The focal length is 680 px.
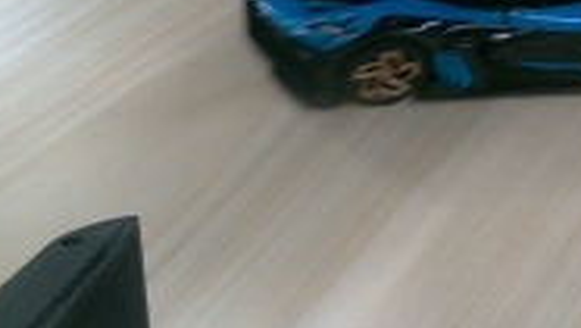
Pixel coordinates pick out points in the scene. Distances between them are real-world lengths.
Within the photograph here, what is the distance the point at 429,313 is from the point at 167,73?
0.310 ft

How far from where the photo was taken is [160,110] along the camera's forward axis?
179 millimetres

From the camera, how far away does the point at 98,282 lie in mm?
78

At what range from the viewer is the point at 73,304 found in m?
0.07

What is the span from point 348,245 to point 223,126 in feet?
0.15

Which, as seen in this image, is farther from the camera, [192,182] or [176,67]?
[176,67]

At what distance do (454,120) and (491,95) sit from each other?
0.01 metres

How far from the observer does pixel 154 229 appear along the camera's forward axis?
157mm

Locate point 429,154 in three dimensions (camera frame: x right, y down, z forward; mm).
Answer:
(36, -2, 172)

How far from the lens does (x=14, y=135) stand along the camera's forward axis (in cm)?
17.2

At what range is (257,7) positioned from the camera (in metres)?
0.18

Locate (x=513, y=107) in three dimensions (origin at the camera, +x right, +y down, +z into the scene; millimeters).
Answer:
(61, -15, 183)

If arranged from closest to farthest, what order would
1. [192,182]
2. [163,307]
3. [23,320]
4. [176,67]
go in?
[23,320], [163,307], [192,182], [176,67]

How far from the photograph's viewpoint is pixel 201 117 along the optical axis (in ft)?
0.58

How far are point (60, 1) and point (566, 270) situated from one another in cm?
15.6

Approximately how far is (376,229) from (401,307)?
0.02 m

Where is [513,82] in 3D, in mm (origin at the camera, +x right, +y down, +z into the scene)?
(60, -21, 179)

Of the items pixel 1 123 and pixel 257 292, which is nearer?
pixel 257 292

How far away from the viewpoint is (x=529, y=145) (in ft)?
0.57

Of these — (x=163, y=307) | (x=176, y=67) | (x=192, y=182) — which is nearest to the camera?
(x=163, y=307)

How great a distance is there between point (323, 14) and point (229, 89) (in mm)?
32

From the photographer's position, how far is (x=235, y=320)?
0.14 metres
